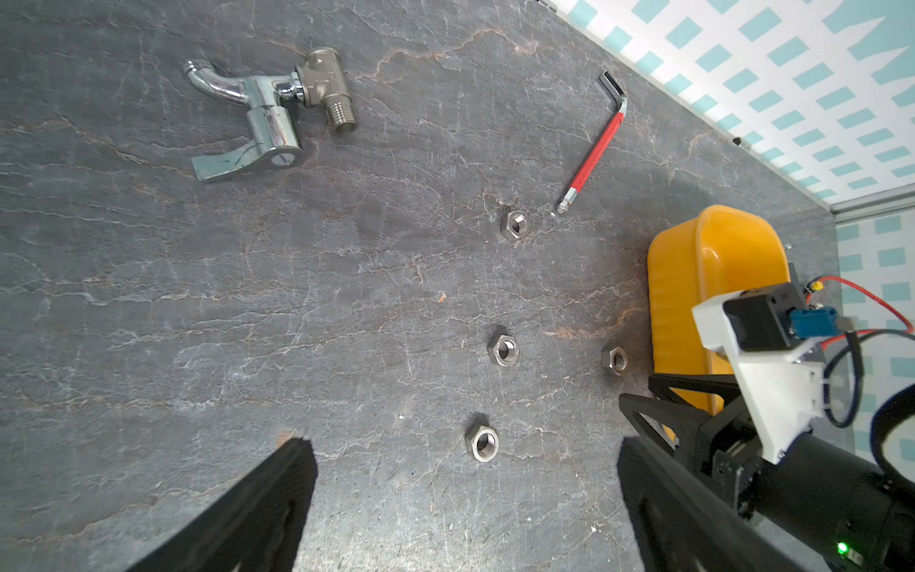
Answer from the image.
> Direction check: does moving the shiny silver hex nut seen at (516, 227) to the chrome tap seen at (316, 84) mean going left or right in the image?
left
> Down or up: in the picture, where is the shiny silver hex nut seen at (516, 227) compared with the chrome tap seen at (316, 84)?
down
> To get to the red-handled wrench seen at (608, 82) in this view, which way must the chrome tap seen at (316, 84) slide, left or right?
right
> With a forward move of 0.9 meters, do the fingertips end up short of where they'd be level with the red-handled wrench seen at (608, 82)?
no
